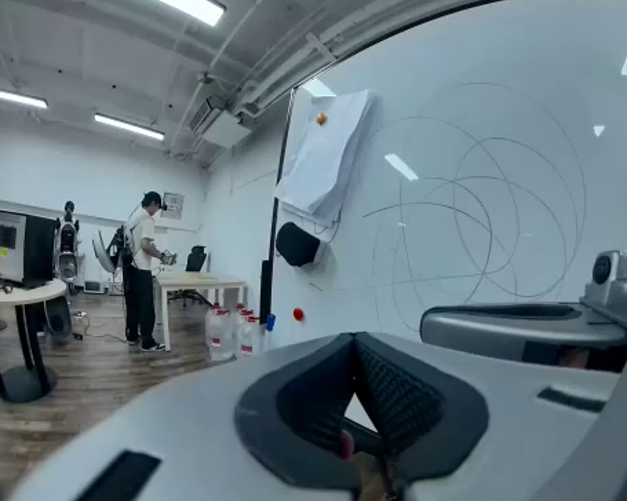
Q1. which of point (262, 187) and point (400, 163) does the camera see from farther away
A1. Point (262, 187).

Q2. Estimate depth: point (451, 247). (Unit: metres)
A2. About 0.260 m.

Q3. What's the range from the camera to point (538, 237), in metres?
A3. About 0.172 m.

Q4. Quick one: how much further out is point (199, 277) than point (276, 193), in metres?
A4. About 2.207 m.

